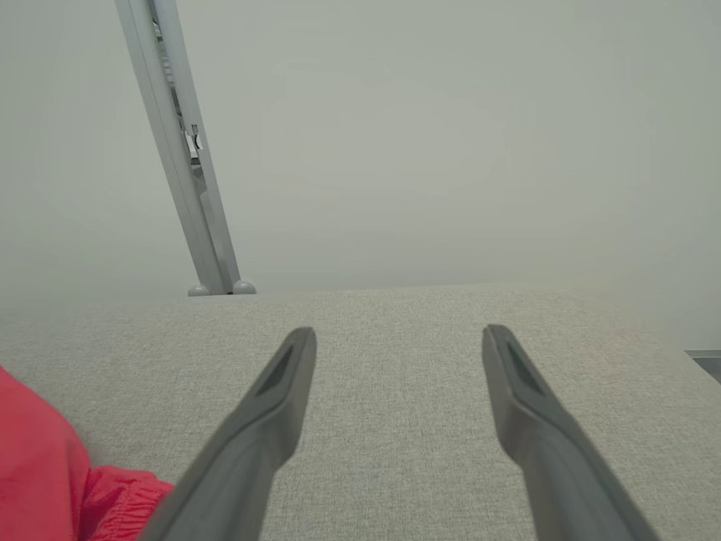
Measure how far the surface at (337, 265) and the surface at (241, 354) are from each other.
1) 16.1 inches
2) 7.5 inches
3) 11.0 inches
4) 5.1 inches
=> 1
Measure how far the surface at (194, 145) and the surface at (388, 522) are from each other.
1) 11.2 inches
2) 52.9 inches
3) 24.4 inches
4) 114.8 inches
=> 3
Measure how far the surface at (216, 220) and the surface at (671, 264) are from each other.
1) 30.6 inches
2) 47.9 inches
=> 1
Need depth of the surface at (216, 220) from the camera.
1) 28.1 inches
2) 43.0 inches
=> 1
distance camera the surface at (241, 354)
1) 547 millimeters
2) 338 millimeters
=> 2
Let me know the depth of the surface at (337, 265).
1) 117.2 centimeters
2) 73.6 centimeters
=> 2
